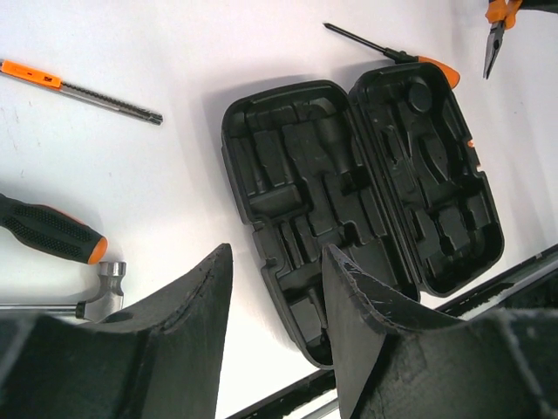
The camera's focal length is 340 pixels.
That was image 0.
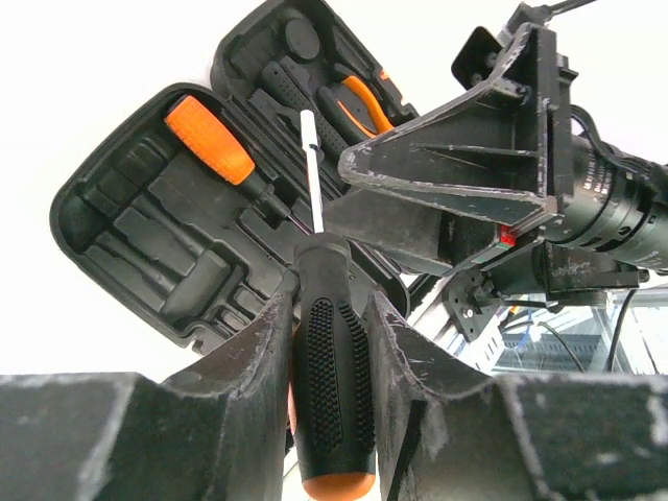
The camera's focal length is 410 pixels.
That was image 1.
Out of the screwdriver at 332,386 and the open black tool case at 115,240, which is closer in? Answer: The screwdriver.
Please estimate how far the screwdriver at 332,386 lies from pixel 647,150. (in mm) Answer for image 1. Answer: 713 millimetres.
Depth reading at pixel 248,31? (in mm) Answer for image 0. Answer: 344 millimetres.
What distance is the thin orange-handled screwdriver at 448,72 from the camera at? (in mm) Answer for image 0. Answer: 421 millimetres.
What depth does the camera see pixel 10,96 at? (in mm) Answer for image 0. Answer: 254 millimetres.
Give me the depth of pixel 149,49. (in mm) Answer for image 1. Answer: 284 millimetres.
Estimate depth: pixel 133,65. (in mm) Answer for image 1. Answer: 275 millimetres.
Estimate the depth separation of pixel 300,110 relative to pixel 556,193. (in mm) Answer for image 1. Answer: 160 millimetres.
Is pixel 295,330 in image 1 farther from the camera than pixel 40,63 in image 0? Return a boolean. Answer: False
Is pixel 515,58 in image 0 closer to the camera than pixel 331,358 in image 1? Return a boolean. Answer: False
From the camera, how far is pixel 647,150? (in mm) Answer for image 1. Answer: 613 millimetres.
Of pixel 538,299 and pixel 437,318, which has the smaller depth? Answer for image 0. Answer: Pixel 437,318.
